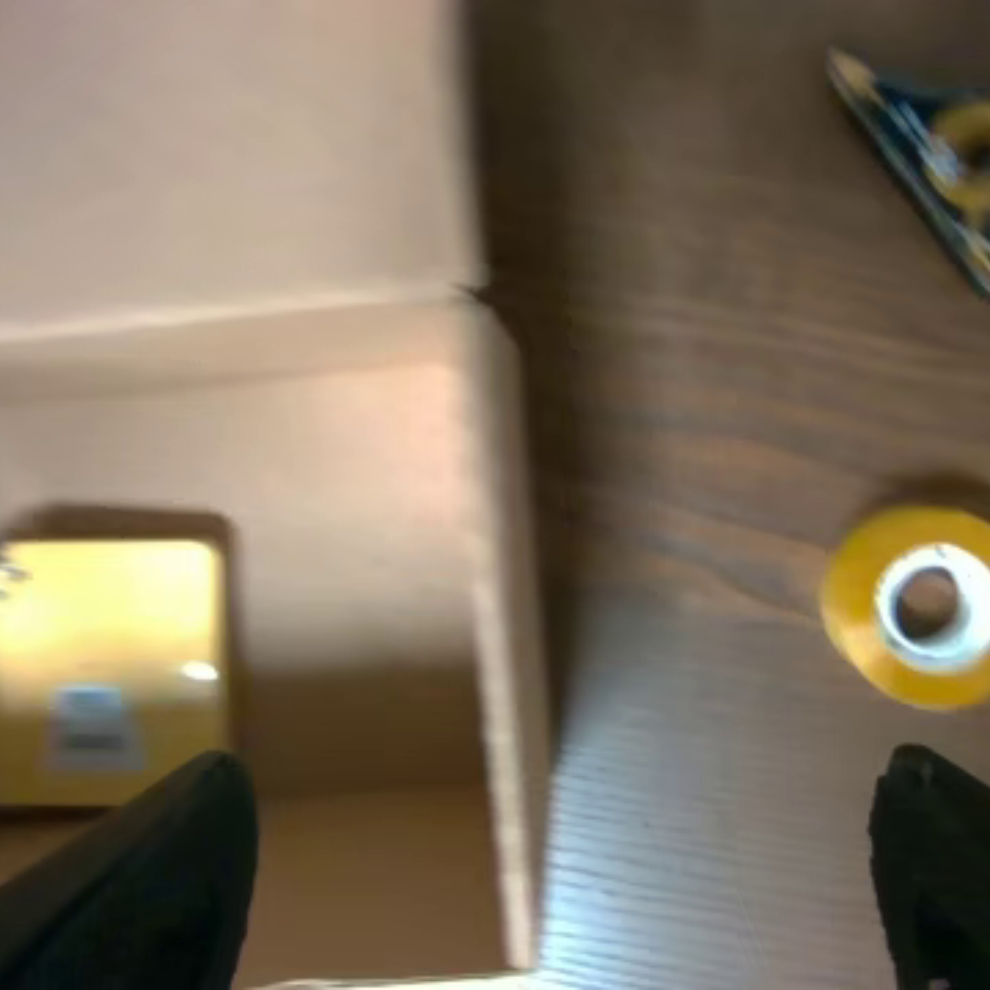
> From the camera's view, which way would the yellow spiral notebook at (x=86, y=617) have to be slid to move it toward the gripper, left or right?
right
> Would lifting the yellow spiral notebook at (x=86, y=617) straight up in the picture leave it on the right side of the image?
no
